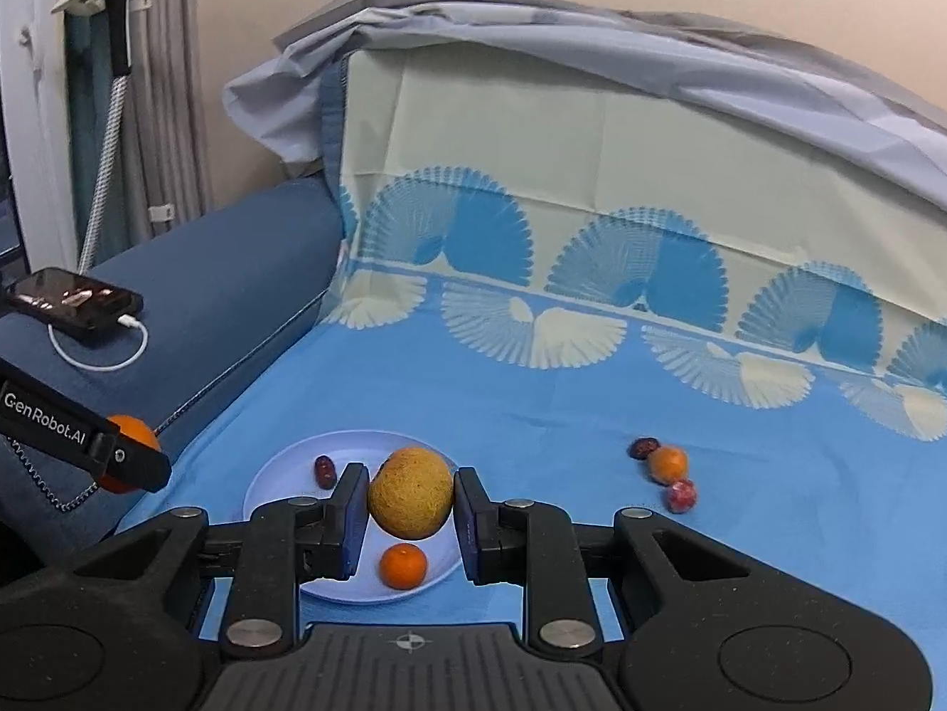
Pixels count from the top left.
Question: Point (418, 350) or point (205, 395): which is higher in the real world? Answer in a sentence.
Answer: The one that's higher is point (205, 395).

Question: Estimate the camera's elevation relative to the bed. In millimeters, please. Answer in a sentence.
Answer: The camera is 366 mm above the bed.

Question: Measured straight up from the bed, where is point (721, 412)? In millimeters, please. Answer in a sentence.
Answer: Measured up from the bed, point (721, 412) is at 0 mm.

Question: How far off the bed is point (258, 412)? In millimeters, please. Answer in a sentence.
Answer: Point (258, 412) is 16 mm above the bed.

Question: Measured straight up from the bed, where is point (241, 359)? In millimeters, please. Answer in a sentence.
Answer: Point (241, 359) is 46 mm above the bed.

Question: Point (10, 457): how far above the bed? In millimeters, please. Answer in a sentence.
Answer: Measured up from the bed, point (10, 457) is at 139 mm.

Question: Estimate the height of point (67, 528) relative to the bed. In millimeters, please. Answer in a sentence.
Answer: Measured up from the bed, point (67, 528) is at 70 mm.

